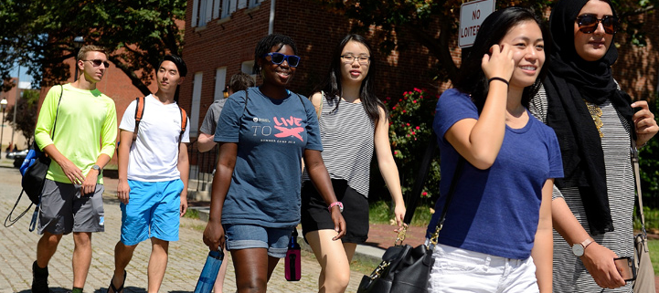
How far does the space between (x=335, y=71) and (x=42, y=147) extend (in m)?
2.60

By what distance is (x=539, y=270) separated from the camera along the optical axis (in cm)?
301

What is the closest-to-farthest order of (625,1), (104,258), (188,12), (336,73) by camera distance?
(336,73), (104,258), (625,1), (188,12)

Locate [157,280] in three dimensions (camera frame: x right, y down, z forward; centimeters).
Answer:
(-141, 110, 655)

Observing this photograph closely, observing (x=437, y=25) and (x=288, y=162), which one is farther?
(x=437, y=25)

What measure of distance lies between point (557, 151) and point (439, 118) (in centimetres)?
51

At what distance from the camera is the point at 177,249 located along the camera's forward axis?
36.9 ft

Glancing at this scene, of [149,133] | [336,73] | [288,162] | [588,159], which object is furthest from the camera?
[149,133]

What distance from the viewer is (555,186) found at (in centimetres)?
322

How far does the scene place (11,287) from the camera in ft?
24.3

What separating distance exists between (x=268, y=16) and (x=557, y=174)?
18.6 meters

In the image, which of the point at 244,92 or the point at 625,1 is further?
the point at 625,1

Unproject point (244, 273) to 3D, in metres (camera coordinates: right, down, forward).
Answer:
(-0.45, 0.67, 4.21)

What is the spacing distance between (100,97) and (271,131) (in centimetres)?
290

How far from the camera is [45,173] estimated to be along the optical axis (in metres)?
6.46

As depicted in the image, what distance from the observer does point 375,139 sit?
5.35 metres

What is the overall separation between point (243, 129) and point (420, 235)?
415 inches

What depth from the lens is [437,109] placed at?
2.99m

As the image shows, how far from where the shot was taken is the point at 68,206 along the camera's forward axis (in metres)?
6.49

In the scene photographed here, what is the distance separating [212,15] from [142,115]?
19905mm

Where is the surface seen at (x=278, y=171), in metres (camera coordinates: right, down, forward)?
(-0.28, 0.13, 4.36)

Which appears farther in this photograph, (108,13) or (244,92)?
(108,13)

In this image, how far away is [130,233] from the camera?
6.53 meters
